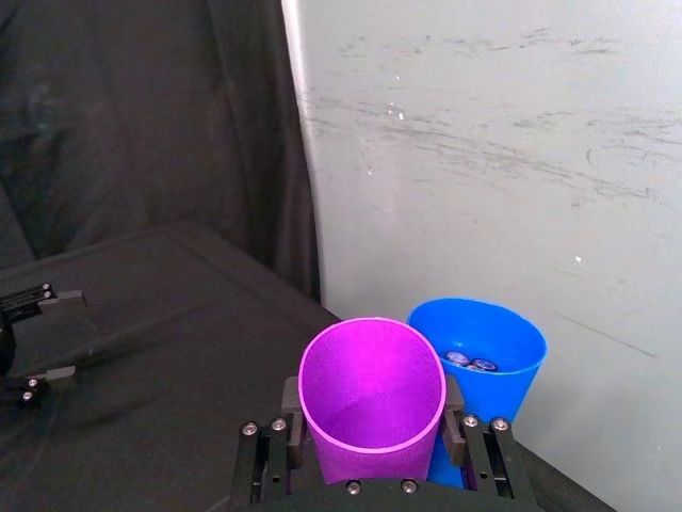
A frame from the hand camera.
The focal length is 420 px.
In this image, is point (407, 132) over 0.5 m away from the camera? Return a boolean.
True
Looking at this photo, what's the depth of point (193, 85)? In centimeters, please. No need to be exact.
75 cm
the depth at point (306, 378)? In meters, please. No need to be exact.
0.16 m
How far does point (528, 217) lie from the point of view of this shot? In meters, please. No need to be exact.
0.56 m
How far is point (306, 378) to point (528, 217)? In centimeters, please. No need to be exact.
49 cm
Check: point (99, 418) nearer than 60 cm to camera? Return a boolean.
True
